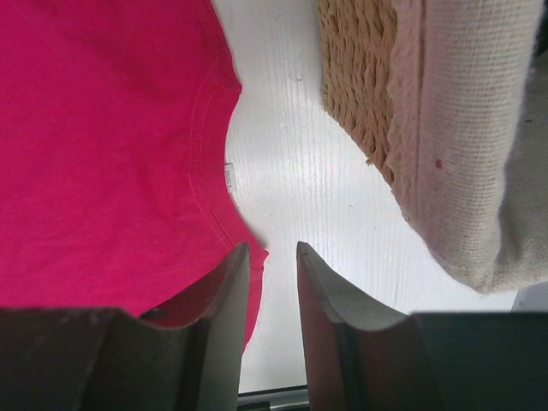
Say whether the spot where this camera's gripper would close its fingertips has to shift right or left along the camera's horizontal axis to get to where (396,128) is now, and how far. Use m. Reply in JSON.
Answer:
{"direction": "right", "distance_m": 0.038}

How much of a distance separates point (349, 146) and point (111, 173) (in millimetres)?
183

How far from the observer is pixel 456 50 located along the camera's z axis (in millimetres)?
61

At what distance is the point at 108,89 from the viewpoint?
0.219m

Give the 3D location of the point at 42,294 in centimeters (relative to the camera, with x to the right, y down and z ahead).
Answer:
(-21.7, 7.9, 30.8)

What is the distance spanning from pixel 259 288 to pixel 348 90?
0.692ft

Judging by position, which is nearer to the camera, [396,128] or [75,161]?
[396,128]

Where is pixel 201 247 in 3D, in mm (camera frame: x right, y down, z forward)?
(-64, 32, 291)

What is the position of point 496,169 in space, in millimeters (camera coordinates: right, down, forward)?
(44, -8, 66)

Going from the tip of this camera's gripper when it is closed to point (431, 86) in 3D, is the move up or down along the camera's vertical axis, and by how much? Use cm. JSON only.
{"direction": "up", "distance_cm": 4.4}

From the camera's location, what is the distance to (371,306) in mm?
78

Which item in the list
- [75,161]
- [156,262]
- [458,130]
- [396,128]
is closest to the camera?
[458,130]

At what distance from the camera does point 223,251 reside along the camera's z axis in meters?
0.295

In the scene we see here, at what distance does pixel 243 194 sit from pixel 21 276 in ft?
0.704

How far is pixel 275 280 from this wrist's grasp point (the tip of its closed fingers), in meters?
0.183

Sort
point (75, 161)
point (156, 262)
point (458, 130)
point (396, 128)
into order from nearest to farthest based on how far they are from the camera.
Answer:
1. point (458, 130)
2. point (396, 128)
3. point (75, 161)
4. point (156, 262)

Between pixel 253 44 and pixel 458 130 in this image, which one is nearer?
pixel 458 130

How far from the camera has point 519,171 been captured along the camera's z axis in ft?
0.366

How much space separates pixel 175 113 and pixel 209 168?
4.6 centimetres

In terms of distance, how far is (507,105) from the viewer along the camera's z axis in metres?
0.060

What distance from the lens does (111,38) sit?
205 mm

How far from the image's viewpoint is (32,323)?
33 millimetres

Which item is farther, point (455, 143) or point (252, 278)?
point (252, 278)

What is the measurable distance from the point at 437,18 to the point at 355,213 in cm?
23.4

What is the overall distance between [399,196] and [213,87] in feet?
0.527

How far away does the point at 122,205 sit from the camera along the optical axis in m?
0.265

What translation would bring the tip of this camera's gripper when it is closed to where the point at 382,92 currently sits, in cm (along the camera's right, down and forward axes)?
(4.0, -6.0, -2.9)
